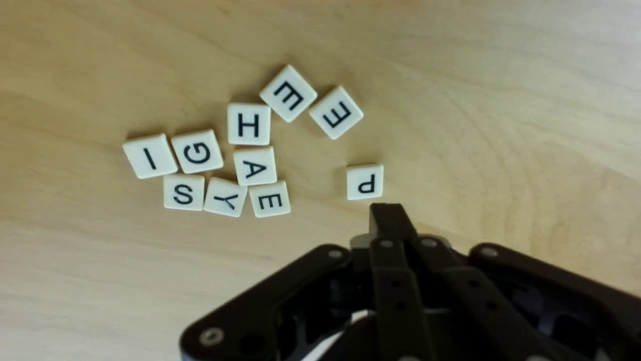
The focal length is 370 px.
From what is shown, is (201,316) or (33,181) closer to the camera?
(33,181)

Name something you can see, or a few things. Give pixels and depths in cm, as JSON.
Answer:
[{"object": "counter", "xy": [475, 126], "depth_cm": 18.6}]

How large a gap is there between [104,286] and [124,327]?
36 millimetres

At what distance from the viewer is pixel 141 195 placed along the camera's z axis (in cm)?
18.2

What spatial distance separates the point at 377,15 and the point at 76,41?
120mm

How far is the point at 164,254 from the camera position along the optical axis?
0.202 m

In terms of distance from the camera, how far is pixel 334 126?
0.569 ft

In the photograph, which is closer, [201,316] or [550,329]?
[550,329]

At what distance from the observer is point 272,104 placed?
16.3cm

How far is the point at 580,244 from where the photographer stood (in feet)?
0.796

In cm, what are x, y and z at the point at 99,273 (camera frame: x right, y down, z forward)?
(-12.3, 5.0, 20.3)

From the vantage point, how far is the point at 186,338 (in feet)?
0.276

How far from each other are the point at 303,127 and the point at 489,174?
0.107 metres

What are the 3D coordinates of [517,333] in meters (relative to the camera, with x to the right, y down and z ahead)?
(0.041, 0.032, 0.077)

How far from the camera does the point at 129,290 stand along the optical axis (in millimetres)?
212

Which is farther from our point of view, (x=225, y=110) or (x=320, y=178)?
(x=320, y=178)

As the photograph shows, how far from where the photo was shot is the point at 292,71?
0.518 ft

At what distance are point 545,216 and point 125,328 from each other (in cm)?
26.7
